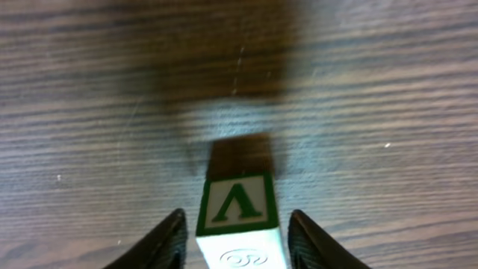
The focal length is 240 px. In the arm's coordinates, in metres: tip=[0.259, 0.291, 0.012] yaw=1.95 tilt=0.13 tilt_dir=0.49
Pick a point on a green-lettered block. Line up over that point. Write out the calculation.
Green-lettered block: at (239, 217)
Going straight down, the gripper lands at: (236, 222)
Error right in the image ≈ 0.001 m
Error up in the image ≈ 0.007 m
Image right, in the arm's axes = (cos(yaw), sin(yaw)) = (cos(1.95), sin(1.95)) = (-0.370, 0.929)
Image up, in the arm's axes = (-sin(yaw), cos(yaw)) = (-0.929, -0.370)
Move = error right × image right + error up × image up = 0.001 × (-0.370, 0.929) + 0.007 × (-0.929, -0.370) = (-0.007, -0.002) m
New position = tip + move = (0.259, 0.291) + (-0.007, -0.002) = (0.252, 0.289) m
Distance to move = √((-0.007)² + (-0.002)²) = 0.007 m
Lined up before the move (within 0.02 m)? 0.007 < 0.02, so yes
